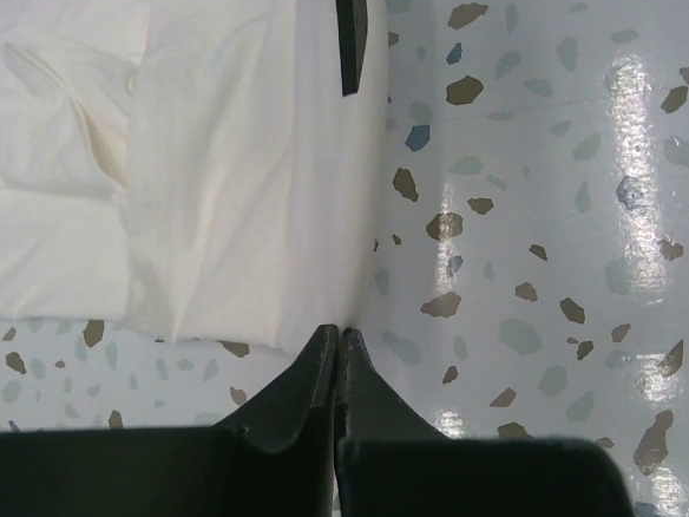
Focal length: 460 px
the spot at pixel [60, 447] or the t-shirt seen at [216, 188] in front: The spot at pixel [60, 447]
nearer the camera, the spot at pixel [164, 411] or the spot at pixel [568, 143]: The spot at pixel [568, 143]
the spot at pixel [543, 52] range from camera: 22.4 cm
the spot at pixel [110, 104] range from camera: 29.7 cm
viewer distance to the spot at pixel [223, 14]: 27.5 cm
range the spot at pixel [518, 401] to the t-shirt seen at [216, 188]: 20.1 cm
